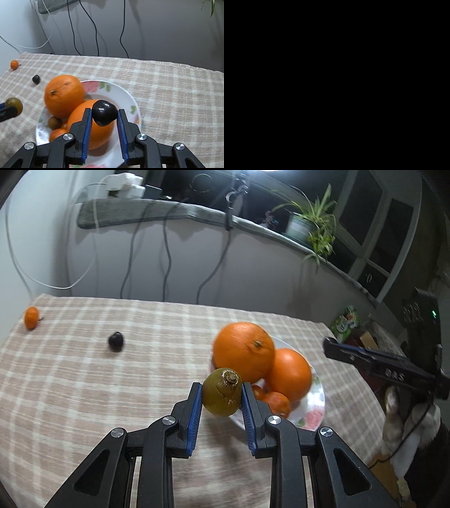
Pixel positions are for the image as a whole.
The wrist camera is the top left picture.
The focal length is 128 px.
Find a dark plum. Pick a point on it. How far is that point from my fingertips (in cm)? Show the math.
Where the fingertips would meet: at (104, 115), depth ≈ 12.9 cm
Dark plum: at (104, 112), depth ≈ 11.2 cm
Forward = object depth − fingertip depth = 11.2 − 12.9 = -1.7 cm
Right of the fingertips ≈ 0.0 cm
Down from the fingertips ≈ -0.8 cm
Distance = √(forward² + right² + down²) = √((-1.7)² + 0.0² + (-0.8)²) = 1.9 cm
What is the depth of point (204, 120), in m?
0.177
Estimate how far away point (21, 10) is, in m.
0.445
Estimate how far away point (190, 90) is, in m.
0.229
